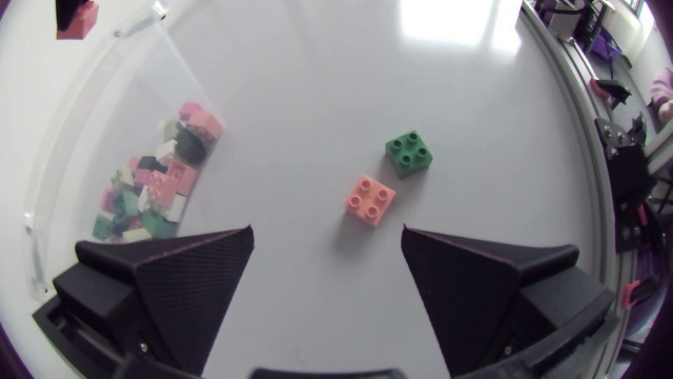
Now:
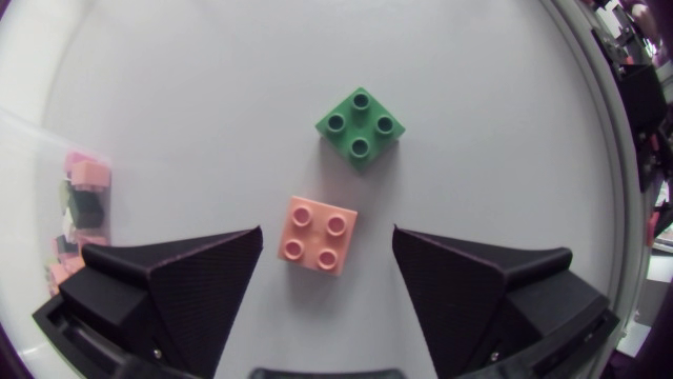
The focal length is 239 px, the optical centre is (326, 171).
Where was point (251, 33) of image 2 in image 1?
[357, 79]
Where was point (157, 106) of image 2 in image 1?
[279, 102]
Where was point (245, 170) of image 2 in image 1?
[335, 157]
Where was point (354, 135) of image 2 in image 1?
[405, 152]
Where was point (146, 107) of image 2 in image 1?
[269, 99]
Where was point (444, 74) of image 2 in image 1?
[467, 135]
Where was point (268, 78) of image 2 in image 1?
[362, 111]
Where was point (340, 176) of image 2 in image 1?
[390, 176]
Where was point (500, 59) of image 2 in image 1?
[509, 133]
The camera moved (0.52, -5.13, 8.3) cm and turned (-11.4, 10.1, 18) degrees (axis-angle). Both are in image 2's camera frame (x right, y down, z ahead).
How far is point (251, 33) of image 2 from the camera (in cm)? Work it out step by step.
Same point in image 1: (357, 79)
Lens distortion: too large to triangulate
Estimated depth ≈ 14.8 cm
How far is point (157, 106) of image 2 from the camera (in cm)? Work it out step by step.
Same point in image 1: (279, 102)
Lens distortion: too large to triangulate
Estimated depth ≈ 15.1 cm
